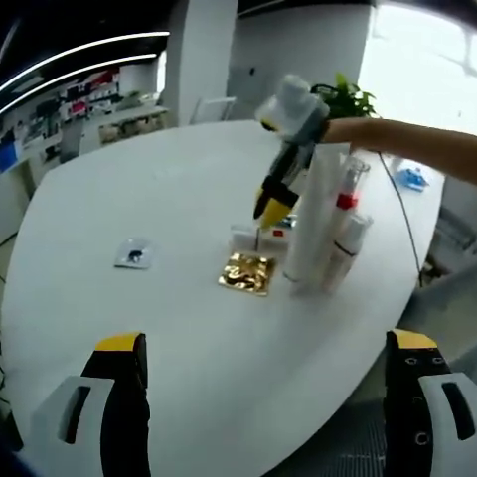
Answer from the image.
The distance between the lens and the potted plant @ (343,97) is 77.1 centimetres.
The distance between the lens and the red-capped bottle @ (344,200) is 20.4 centimetres.
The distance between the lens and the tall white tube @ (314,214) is 17.5 centimetres.
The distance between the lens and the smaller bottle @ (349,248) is 20.9 centimetres.
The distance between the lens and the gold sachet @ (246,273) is 27.9 centimetres.
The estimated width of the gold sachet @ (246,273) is 6.3 centimetres.
